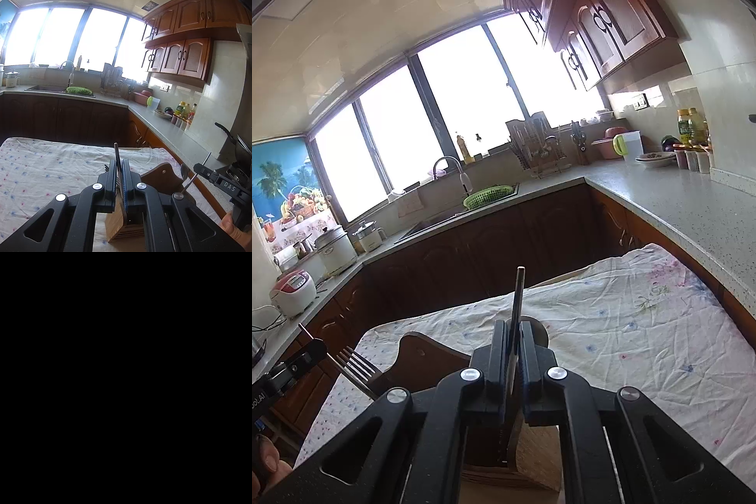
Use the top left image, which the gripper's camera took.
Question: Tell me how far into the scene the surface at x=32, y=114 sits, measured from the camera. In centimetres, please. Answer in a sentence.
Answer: The depth of the surface at x=32, y=114 is 94.1 cm.

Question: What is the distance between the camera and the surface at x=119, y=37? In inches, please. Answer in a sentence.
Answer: The surface at x=119, y=37 has a depth from the camera of 60.3 in.

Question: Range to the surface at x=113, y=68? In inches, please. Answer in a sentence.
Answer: The depth of the surface at x=113, y=68 is 54.1 in.

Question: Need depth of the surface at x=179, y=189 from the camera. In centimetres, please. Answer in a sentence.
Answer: The surface at x=179, y=189 appears at a camera distance of 20.4 cm.

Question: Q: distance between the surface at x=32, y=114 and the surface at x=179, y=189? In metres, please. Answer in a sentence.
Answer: The vector from the surface at x=32, y=114 to the surface at x=179, y=189 has a length of 1.321 m.

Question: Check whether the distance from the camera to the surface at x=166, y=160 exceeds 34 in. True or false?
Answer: False.

